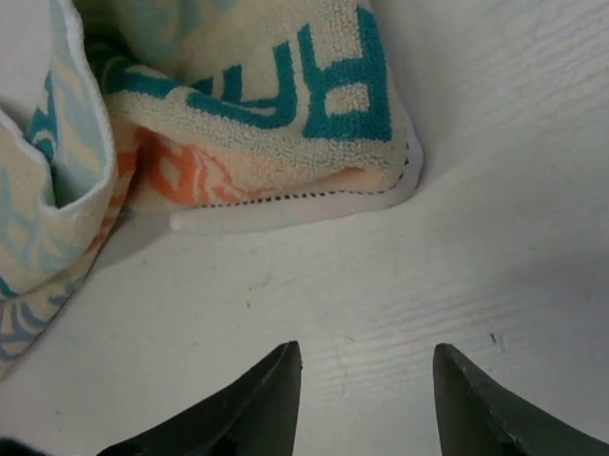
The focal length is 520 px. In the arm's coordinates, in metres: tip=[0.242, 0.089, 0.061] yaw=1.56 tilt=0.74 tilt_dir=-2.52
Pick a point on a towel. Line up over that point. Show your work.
Towel: pixel (174, 49)
Spot straight below the gripper: (436, 302)
Offset right in the picture ~ -0.101 m
Offset up in the picture ~ 0.093 m
Picture right, in the arm's axes = (cos(yaw), sin(yaw)) = (cos(1.56), sin(1.56)) = (0.011, 1.000)
Picture up, in the arm's axes = (-sin(yaw), cos(yaw)) = (-1.000, 0.011)
Move = offset right * picture right + offset up * picture up = -0.101 * (0.011, 1.000) + 0.093 * (-1.000, 0.011) = (-0.094, -0.100) m
New position = tip + move = (0.242, 0.089) + (-0.094, -0.100) = (0.148, -0.011) m
Length of the move = sqrt((-0.094)**2 + (-0.100)**2) = 0.137 m
Lined up before the move (within 0.02 m)? 0.137 >= 0.02, so no
